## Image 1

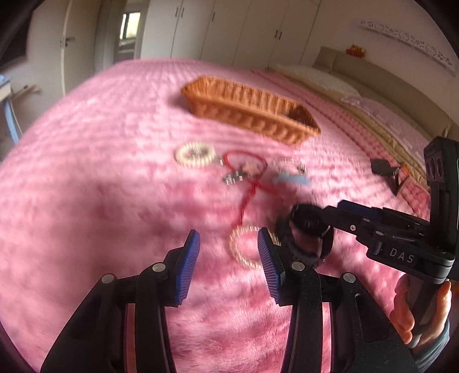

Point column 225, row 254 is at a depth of 15.2 cm.
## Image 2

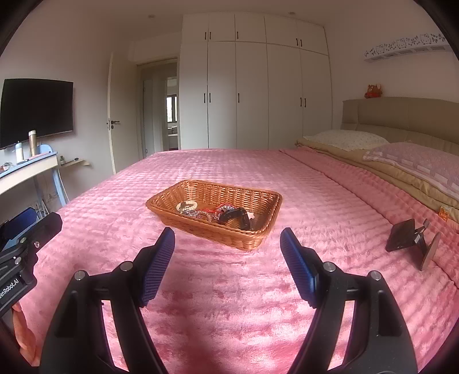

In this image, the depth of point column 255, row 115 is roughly 206.1 cm.
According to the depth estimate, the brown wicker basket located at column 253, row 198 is 44.6 cm from the camera.
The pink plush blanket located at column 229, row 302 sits 20.9 cm from the camera.
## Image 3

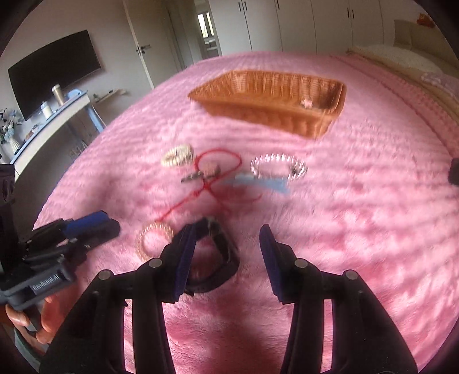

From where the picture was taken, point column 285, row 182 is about 20.1 cm away.
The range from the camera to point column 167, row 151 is 29.2 cm.
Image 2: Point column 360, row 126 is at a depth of 127.4 cm.
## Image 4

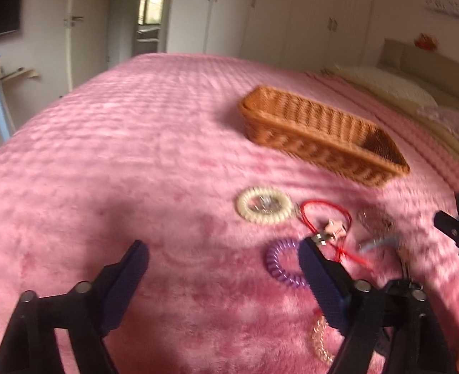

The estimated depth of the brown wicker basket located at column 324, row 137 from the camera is 26.5 cm.
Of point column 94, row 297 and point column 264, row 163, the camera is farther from point column 264, row 163.
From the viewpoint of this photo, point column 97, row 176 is 21.7 cm away.
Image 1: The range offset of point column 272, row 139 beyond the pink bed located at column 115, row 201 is 18.7 cm.
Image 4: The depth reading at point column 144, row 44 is 360.0 cm.
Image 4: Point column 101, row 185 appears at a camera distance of 20.7 cm.
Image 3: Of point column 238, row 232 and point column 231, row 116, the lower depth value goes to point column 238, row 232.
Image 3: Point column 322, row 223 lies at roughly 15.5 cm from the camera.
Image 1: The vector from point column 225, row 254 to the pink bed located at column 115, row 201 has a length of 12.5 cm.
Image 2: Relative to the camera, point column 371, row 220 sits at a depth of 37.8 cm.
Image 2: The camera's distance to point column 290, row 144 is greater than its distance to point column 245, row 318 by 200.7 cm.
